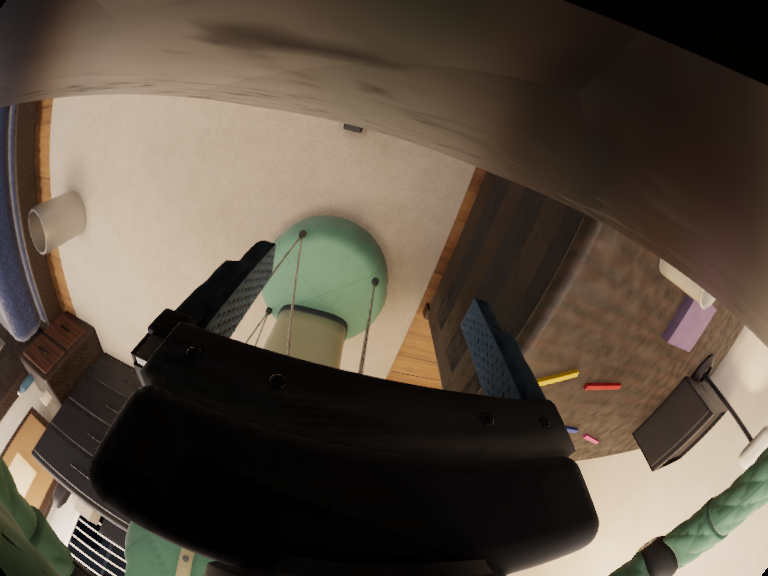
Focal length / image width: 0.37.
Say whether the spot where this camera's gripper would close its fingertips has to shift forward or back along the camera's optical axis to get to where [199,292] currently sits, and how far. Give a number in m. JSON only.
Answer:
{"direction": "back", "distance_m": 0.065}

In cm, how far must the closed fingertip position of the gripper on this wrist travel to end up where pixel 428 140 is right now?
14.8

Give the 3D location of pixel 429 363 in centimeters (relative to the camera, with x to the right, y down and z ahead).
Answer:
(25.4, 42.1, 154.5)

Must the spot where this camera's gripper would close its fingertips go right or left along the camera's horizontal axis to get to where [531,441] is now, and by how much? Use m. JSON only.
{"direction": "right", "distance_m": 0.043}

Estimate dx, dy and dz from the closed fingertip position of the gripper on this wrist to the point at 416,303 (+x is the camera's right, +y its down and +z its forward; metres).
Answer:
(0.157, 0.073, 1.179)

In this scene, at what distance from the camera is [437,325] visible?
1.147 m

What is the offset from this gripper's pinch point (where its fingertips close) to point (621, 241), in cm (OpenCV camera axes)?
(42.3, -8.1, 22.5)

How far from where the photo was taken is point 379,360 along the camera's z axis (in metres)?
1.512

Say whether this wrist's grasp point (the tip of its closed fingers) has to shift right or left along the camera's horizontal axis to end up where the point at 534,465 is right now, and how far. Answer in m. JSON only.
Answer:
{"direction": "right", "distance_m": 0.041}

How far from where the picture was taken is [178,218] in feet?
3.621

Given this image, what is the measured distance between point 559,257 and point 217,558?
0.646 m

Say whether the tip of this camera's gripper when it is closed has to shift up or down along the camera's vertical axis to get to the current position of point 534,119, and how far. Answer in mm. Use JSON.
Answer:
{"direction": "up", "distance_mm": 26}

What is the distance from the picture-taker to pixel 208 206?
1.085m

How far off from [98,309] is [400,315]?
2.233 meters

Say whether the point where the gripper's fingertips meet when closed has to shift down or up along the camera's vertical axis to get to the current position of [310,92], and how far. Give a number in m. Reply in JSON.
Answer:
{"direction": "up", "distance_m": 0.077}

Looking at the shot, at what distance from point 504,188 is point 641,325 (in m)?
0.589

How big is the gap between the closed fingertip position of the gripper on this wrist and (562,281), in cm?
42.0

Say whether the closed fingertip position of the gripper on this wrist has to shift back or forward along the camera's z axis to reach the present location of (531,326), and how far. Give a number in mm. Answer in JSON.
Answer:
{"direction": "forward", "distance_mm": 333}

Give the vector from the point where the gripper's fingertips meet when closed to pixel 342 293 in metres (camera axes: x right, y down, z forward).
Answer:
(-0.151, 0.021, 0.917)

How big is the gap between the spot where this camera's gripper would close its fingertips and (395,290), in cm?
114.6
